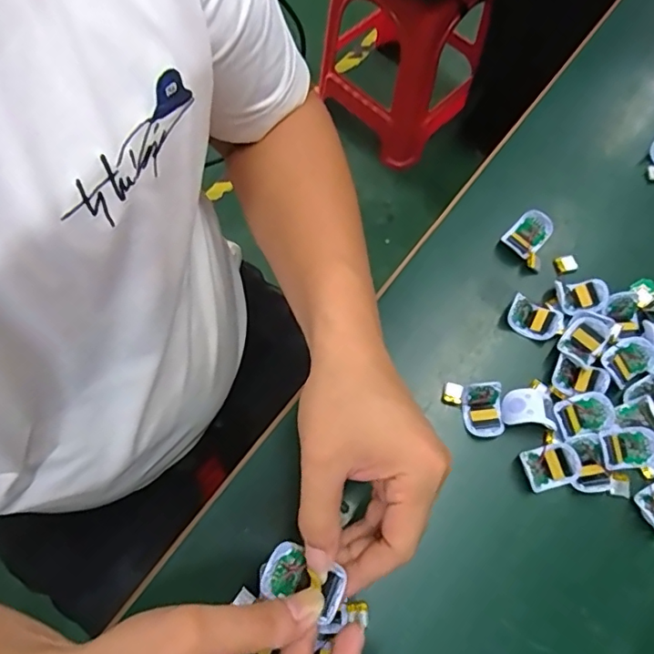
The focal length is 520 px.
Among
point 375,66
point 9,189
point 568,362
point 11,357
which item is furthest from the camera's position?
point 375,66

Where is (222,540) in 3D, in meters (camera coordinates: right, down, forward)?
(-0.077, 0.158, 0.389)

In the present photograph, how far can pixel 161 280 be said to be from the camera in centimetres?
31.1

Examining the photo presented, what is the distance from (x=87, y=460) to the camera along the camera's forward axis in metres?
0.375

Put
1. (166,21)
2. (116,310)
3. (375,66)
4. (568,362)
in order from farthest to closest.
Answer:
1. (375,66)
2. (568,362)
3. (116,310)
4. (166,21)

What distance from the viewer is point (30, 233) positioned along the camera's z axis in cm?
22.5

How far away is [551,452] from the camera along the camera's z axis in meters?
0.406

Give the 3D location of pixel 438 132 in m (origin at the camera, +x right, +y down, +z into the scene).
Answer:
(0.295, -0.514, 1.385)

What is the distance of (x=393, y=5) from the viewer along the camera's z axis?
1.075 m

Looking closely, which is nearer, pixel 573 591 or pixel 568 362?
pixel 573 591

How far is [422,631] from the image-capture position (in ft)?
1.202

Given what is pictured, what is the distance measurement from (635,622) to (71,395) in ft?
1.374

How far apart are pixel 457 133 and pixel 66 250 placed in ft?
4.295

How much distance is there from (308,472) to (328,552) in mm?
43

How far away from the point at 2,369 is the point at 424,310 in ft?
1.048

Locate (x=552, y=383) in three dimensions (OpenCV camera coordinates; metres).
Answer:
(0.184, 0.046, 0.428)

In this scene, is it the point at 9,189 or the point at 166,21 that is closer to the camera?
the point at 9,189

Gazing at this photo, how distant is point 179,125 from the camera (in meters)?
0.271

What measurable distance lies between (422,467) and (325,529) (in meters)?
0.059

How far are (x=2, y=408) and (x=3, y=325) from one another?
0.062 metres

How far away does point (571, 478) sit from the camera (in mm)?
397

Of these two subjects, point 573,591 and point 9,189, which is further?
point 573,591

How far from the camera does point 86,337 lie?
30.6cm
